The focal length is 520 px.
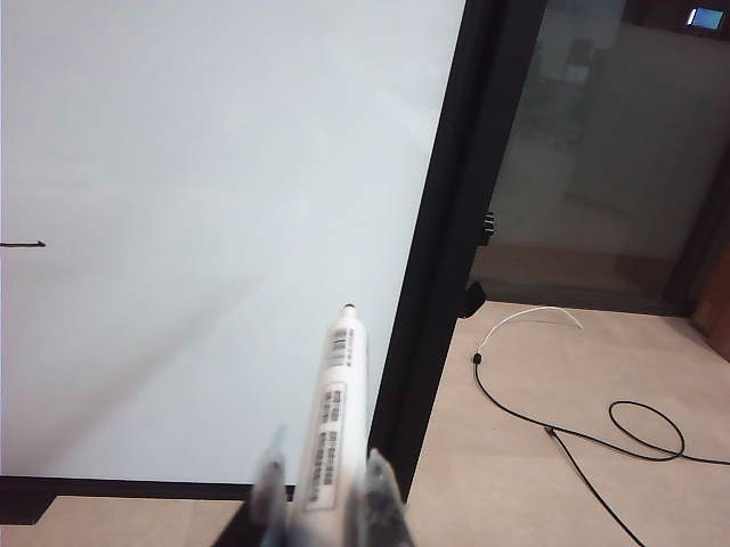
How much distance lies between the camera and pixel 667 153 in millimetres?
2034

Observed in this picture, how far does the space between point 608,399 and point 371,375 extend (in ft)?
5.441

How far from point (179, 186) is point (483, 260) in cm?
191.7

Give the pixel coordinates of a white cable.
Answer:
[552, 308]

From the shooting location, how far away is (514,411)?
1614mm

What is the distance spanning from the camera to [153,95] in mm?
270

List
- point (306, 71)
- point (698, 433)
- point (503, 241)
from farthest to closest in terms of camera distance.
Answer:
point (503, 241), point (698, 433), point (306, 71)

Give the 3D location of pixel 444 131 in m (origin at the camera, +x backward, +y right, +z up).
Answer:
(-0.287, 0.040, 0.078)

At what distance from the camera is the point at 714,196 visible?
2.144 meters

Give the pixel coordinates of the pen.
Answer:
(338, 388)

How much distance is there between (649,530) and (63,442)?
1.377m

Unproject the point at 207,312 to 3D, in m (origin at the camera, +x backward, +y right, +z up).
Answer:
(-0.327, -0.103, -0.026)

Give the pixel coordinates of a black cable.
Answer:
[590, 438]

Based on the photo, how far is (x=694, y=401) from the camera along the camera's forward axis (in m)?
1.844

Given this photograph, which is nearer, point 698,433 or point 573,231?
point 698,433

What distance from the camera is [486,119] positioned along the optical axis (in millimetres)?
273

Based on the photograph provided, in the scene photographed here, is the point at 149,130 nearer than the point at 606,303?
Yes

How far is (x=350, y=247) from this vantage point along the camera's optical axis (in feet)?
1.040

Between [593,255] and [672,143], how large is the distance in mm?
519

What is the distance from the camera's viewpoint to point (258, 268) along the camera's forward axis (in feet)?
1.042

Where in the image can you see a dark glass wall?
(594, 149)
